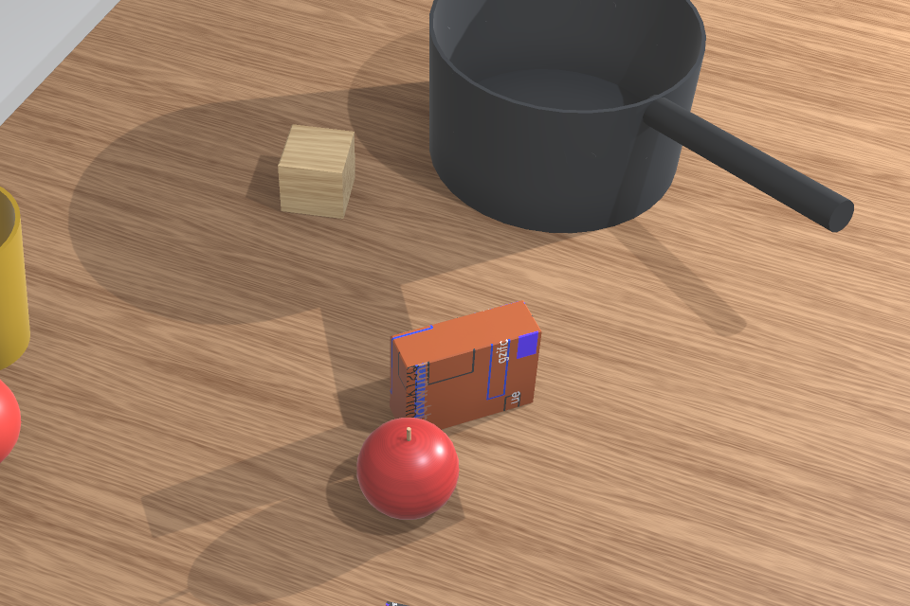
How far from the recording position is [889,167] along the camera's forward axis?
109.0 centimetres

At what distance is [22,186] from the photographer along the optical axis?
1.038 metres

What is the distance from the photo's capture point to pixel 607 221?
1025mm

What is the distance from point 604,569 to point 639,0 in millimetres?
468

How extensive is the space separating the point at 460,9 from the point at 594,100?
0.138 meters

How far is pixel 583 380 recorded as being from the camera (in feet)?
3.049

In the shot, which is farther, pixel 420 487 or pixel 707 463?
pixel 707 463

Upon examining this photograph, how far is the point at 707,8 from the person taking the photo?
4.030ft

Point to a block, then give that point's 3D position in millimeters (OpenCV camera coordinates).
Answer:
(317, 171), at (-98, -93, 995)

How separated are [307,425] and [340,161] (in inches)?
8.23

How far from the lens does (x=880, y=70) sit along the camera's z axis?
46.28 inches

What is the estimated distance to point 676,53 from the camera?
1.066 metres

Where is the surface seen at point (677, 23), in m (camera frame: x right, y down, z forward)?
(0.168, -0.211, 1.055)

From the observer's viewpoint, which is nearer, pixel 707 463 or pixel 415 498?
pixel 415 498

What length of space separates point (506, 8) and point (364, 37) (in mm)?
141

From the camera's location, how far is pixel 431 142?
3.484 ft

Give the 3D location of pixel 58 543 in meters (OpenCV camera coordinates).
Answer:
(-0.235, 0.142, 0.827)

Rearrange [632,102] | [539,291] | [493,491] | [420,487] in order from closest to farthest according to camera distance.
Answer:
[420,487]
[493,491]
[539,291]
[632,102]
